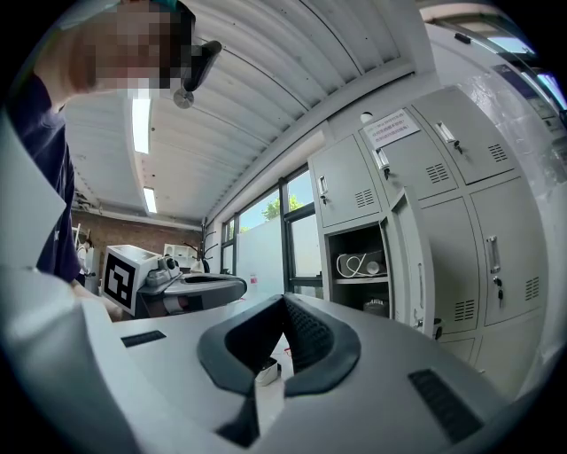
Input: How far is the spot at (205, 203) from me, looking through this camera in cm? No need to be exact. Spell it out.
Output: Three hundred twenty-two centimetres
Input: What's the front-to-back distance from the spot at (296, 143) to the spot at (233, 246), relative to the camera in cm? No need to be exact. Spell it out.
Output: One hundred forty-nine centimetres
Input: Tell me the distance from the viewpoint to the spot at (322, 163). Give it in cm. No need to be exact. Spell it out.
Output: Sixty-five centimetres
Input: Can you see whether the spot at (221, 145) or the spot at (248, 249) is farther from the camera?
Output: The spot at (248, 249)
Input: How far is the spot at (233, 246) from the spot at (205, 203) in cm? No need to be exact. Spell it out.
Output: One hundred forty-two centimetres
